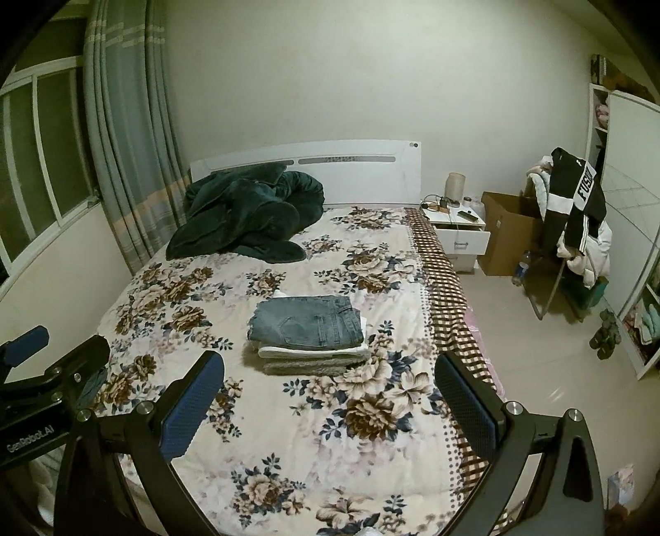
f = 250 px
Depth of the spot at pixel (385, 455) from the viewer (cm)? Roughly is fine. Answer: 55
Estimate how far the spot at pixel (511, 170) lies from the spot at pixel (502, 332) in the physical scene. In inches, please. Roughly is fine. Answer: 55
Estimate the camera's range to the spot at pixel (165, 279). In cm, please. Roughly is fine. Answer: 124
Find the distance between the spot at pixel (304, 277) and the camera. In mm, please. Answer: 1204
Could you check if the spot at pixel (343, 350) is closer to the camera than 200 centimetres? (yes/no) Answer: Yes
